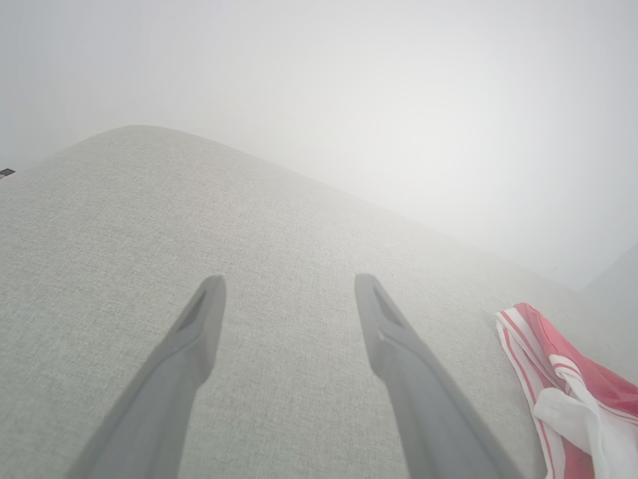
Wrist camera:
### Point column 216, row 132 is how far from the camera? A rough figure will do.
I'd estimate 55 centimeters.

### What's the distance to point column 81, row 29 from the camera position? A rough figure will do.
47 centimeters.

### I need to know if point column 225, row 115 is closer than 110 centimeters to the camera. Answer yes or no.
yes

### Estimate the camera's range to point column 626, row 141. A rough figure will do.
Point column 626, row 141 sits about 55 centimeters away.

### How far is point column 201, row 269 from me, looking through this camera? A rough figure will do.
Estimated at 23 centimeters.

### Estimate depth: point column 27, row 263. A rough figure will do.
Point column 27, row 263 sits about 19 centimeters away.

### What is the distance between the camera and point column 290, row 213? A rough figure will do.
About 33 centimeters.

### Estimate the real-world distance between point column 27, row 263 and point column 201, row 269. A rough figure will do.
Somewhere around 11 centimeters.

